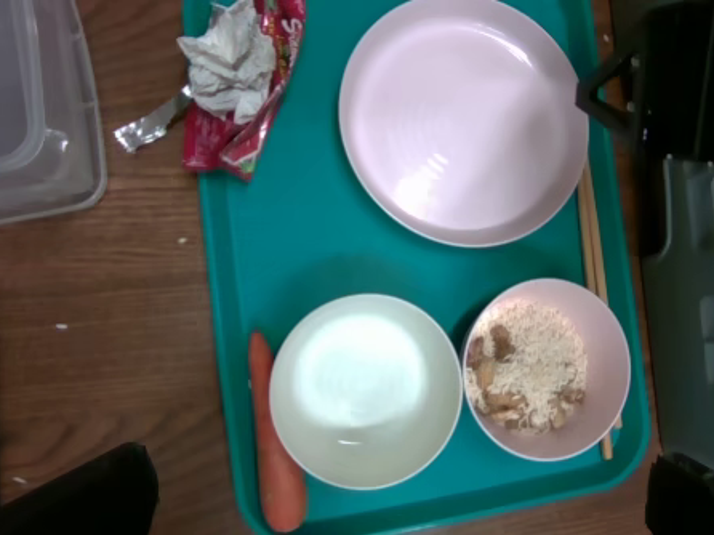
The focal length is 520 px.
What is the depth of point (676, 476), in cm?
8.7
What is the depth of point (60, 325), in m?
0.34
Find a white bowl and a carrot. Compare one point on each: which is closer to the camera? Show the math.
White bowl: at (367, 375), depth ≈ 36.2 cm
Carrot: at (282, 479), depth ≈ 32.9 cm
Compare the depths: 32.9 < 36.2
Answer: carrot
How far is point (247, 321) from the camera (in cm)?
35.5
